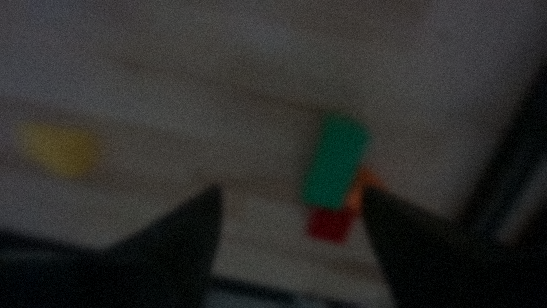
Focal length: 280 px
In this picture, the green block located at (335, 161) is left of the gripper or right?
Relative to the end effector, the green block located at (335, 161) falls on the right.

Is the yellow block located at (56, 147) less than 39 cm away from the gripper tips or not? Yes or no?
yes

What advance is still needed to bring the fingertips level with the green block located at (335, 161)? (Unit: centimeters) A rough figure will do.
In the pointing direction, the distance still to close between the jaws and the green block located at (335, 161) is 8 cm.

